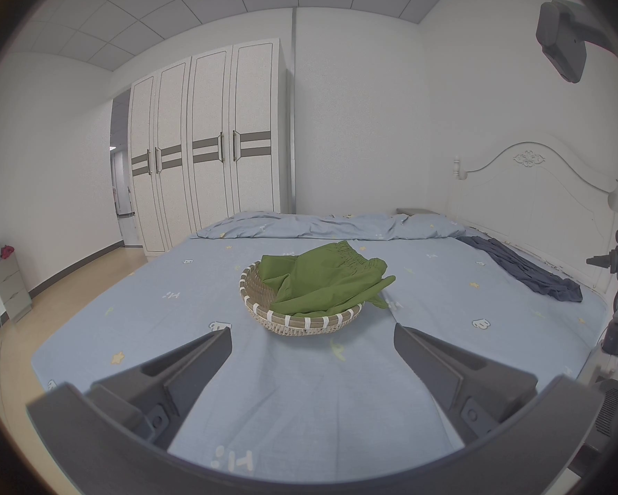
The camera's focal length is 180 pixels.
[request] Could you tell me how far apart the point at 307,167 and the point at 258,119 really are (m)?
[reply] 0.72 metres
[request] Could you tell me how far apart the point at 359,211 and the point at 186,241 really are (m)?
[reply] 1.62 metres
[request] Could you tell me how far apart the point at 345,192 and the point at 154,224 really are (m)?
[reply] 2.01 metres
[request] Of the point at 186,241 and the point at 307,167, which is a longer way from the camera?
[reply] the point at 307,167
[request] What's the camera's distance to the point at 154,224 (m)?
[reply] 1.46 metres
